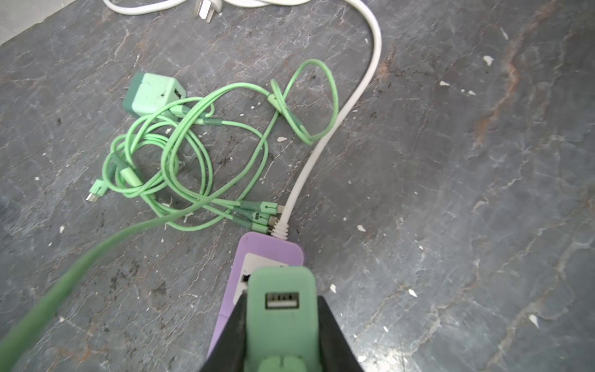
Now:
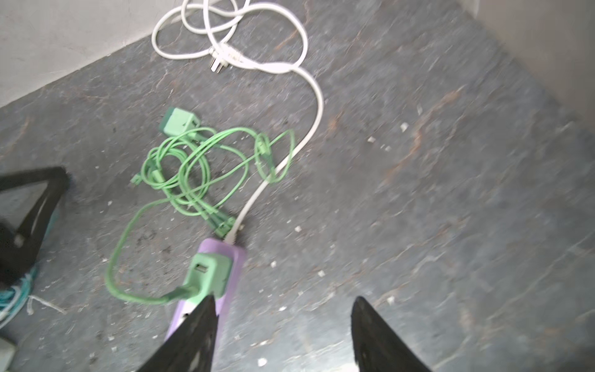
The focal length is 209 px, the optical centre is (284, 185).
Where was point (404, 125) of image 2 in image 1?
[488, 56]
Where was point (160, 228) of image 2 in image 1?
[145, 256]
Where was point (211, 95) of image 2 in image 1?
[197, 54]
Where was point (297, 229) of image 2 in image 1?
[361, 228]
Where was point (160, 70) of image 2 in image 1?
[117, 32]
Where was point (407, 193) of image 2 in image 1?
[518, 152]
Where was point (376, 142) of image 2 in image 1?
[452, 86]
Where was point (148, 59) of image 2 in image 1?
[99, 19]
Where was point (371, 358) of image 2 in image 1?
on the gripper
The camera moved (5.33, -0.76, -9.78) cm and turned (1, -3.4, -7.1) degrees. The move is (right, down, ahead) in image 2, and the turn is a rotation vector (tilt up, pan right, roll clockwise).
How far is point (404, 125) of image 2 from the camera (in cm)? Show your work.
Same point in image 1: (488, 56)
Lens distortion: small, but non-square pixels can throw off triangulation
Estimated depth ≈ 28.6 cm
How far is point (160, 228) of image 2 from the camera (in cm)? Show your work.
Same point in image 1: (145, 256)
Lens distortion: small
Corrected for the turn = (145, 256) rotated by (-1, 3.4, 7.1) degrees = (154, 241)
Disparity in y = 241 - 228 = 13 px
Pixels from centre = 241 - 185 = 56 px
Depth = (focal length × move down - pixels from centre × move ahead) / disparity = (209 × (-0.76) - 56 × (-9.78)) / 13 = (-158.84 - (-547.68)) / 13 = 388.84 / 13 = 29.9 cm
